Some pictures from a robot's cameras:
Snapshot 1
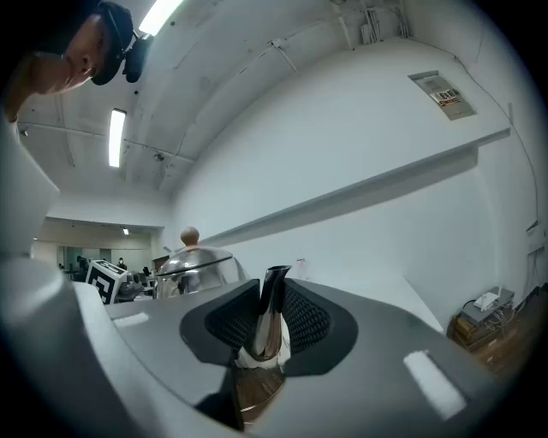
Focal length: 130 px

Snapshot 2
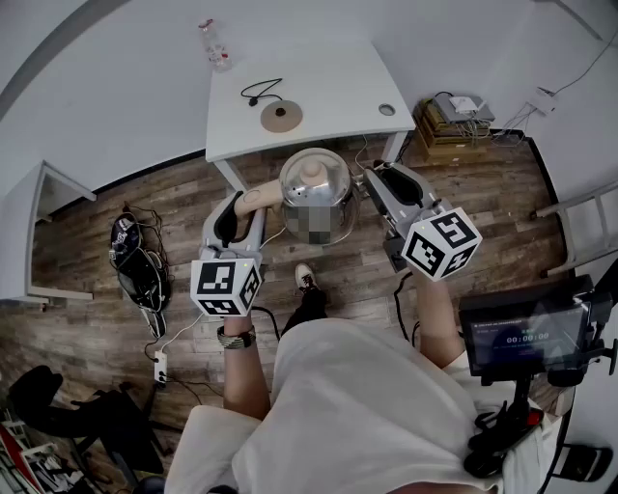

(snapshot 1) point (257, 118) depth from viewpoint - 1.3 metres
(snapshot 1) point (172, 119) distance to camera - 1.3 metres
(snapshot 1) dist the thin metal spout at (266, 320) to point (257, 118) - 1.8 metres
